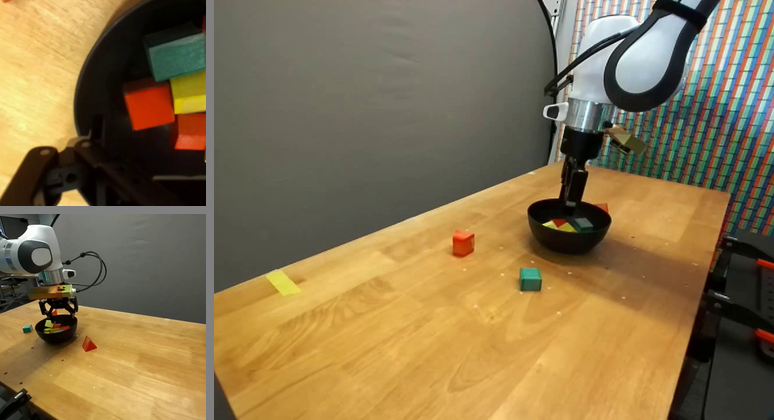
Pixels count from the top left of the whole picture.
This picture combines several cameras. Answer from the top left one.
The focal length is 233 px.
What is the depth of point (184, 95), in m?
0.18
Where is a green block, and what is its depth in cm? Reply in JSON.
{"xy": [179, 56], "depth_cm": 16.2}
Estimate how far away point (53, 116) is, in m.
0.24
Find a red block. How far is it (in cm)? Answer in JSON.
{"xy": [150, 106], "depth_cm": 19.5}
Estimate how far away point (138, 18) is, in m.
0.16
